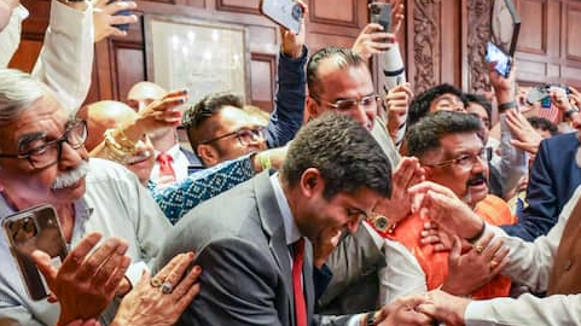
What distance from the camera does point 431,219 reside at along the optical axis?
1.57 meters

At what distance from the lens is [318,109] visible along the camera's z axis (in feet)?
6.39

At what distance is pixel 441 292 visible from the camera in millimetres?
1382

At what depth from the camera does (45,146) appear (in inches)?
44.0

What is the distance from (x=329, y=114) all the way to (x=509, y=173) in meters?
1.99

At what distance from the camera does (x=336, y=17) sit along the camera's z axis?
458 cm

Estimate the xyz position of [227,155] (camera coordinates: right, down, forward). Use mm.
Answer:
(-269, -32, 2138)

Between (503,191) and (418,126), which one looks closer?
(418,126)

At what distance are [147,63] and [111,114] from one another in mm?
1312

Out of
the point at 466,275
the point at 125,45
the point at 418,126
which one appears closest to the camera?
the point at 466,275

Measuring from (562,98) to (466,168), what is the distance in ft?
4.84

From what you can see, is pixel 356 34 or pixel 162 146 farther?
pixel 356 34

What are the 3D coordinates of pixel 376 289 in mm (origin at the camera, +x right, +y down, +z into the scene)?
(274, 406, 1600)

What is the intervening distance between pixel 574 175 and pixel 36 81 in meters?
1.87

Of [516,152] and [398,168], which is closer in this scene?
[398,168]

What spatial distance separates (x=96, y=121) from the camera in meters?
2.47

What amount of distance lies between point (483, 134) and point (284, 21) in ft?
2.94

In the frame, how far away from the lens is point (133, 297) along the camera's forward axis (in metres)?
1.02

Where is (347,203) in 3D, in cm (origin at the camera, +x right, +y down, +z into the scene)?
(13, 9, 116)

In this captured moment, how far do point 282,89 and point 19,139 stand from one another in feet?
4.18

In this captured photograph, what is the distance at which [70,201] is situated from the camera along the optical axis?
1179mm

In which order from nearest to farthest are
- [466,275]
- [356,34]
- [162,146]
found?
[466,275], [162,146], [356,34]

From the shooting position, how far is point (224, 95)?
2.27 meters
